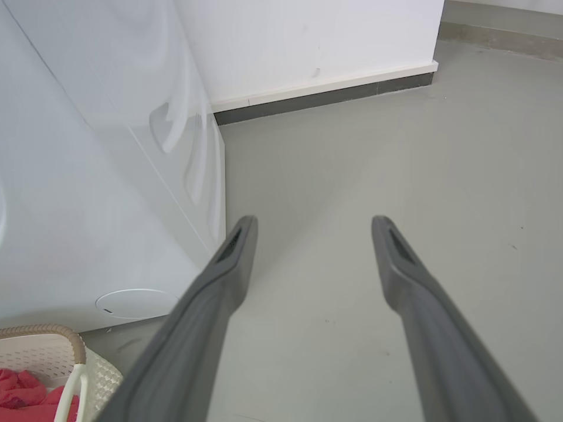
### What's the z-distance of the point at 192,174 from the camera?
around 47.3 centimetres

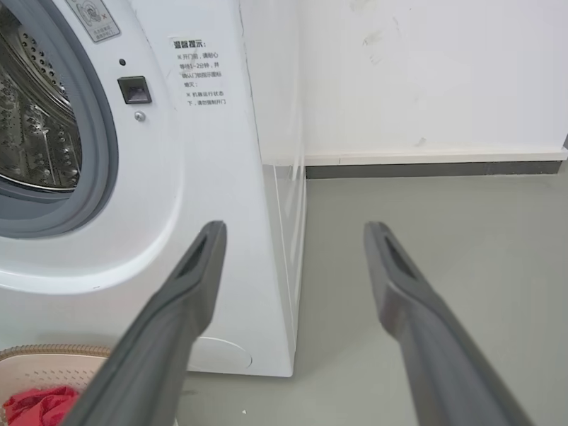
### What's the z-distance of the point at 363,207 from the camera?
around 89.6 centimetres

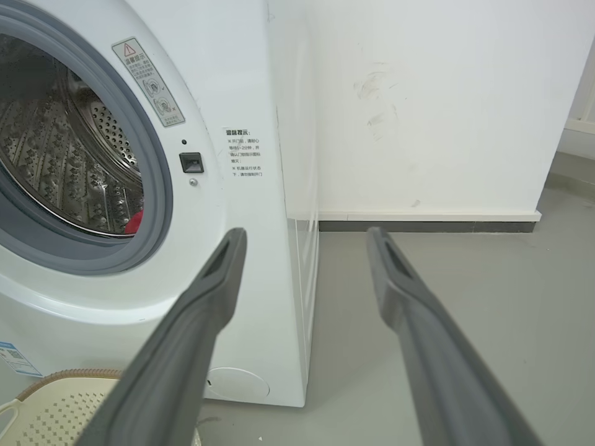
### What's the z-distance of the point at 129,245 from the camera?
around 39.7 centimetres

